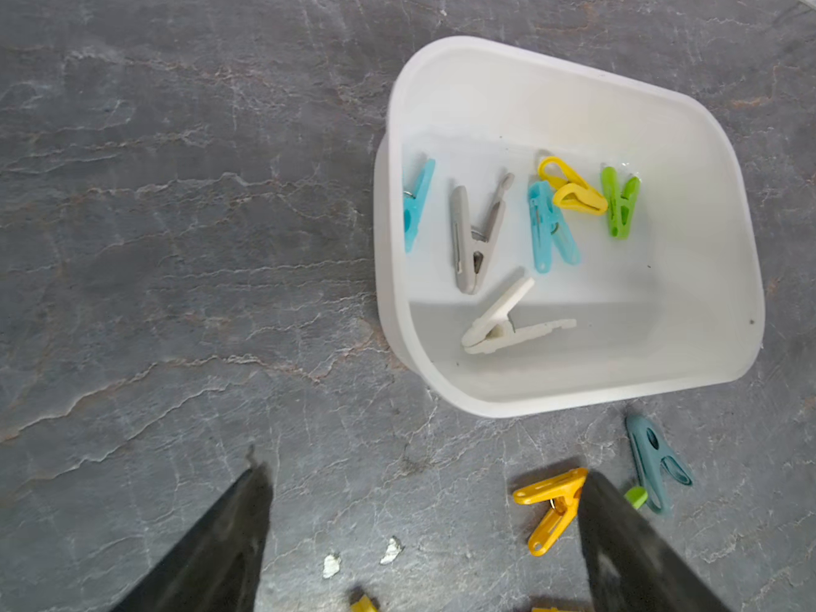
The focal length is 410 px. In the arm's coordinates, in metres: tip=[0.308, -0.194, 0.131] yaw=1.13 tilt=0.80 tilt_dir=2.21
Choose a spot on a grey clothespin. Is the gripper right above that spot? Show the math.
Grey clothespin: at (474, 245)
Where the gripper would land: (313, 415)
Gap right in the picture ~ 0.082 m
Gap up in the picture ~ 0.083 m
Picture right, in the arm's axes = (cos(yaw), sin(yaw)) = (cos(1.13), sin(1.13)) = (0.427, 0.904)
Picture up, in the arm's axes = (-sin(yaw), cos(yaw)) = (-0.904, 0.427)
Move = gap right * picture right + gap up * picture up = 0.082 * (0.427, 0.904) + 0.083 * (-0.904, 0.427) = (-0.040, 0.110) m
Goal = tip + move = (0.308, -0.194) + (-0.040, 0.110) = (0.268, -0.084) m
Distance to move = sqrt((-0.040)**2 + 0.110**2) = 0.117 m
Lined up (within 0.02 m)? 0.117 >= 0.02, so no
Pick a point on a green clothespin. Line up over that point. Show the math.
Green clothespin: at (622, 201)
Where the gripper would land: (313, 415)
Gap right in the picture ~ 0.209 m
Gap up in the picture ~ 0.126 m
Picture right, in the arm's axes = (cos(yaw), sin(yaw)) = (cos(1.13), sin(1.13)) = (0.427, 0.904)
Picture up, in the arm's axes = (-sin(yaw), cos(yaw)) = (-0.904, 0.427)
Move = gap right * picture right + gap up * picture up = 0.209 * (0.427, 0.904) + 0.126 * (-0.904, 0.427) = (-0.025, 0.243) m
Goal = tip + move = (0.308, -0.194) + (-0.025, 0.243) = (0.283, 0.049) m
Distance to move = sqrt((-0.025)**2 + 0.243**2) = 0.244 m
Lined up to begin with (within 0.02 m)? 0.244 >= 0.02, so no
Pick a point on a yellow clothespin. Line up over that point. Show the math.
Yellow clothespin: at (577, 196)
Where the gripper would land: (313, 415)
Gap right in the picture ~ 0.155 m
Gap up in the picture ~ 0.119 m
Picture right, in the arm's axes = (cos(yaw), sin(yaw)) = (cos(1.13), sin(1.13)) = (0.427, 0.904)
Picture up, in the arm's axes = (-sin(yaw), cos(yaw)) = (-0.904, 0.427)
Move = gap right * picture right + gap up * picture up = 0.155 * (0.427, 0.904) + 0.119 * (-0.904, 0.427) = (-0.041, 0.191) m
Goal = tip + move = (0.308, -0.194) + (-0.041, 0.191) = (0.267, -0.003) m
Distance to move = sqrt((-0.041)**2 + 0.191**2) = 0.195 m
Lined up to begin with (within 0.02 m)? 0.195 >= 0.02, so no
